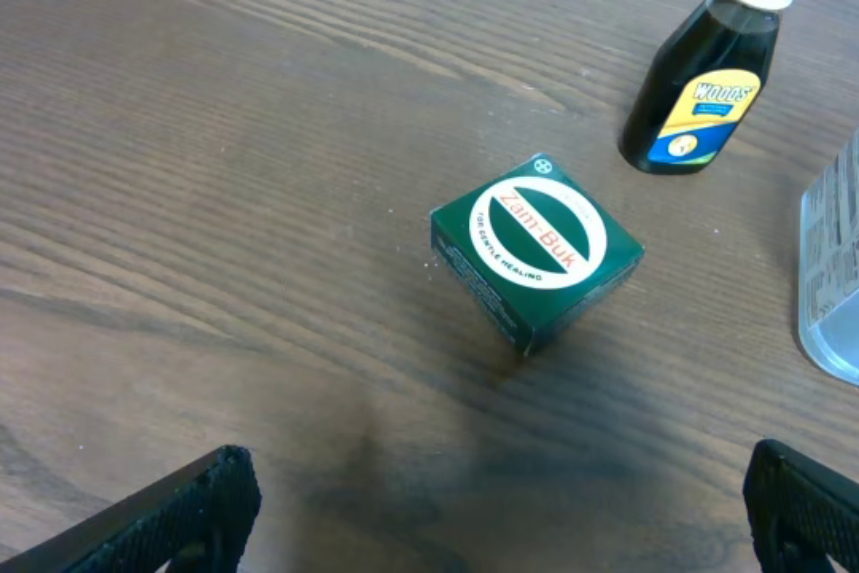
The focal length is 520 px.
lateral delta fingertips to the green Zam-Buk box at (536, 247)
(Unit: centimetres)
2.0 cm to the right
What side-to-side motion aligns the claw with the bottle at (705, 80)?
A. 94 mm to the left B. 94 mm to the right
B.
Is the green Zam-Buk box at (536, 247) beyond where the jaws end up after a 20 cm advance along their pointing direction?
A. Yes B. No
B.
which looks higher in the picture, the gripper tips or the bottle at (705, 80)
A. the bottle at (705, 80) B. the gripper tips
A.
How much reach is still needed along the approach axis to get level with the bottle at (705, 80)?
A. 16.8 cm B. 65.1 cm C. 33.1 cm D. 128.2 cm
A.
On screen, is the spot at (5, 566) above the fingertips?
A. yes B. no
B.
